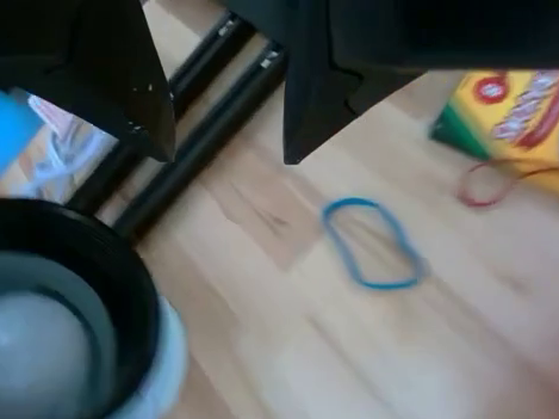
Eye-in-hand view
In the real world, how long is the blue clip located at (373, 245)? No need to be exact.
About 7 centimeters
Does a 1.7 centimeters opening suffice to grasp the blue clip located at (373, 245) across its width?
No
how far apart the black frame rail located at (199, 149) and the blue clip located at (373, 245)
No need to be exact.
About 15 centimeters
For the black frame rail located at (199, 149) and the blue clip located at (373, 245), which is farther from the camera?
The black frame rail
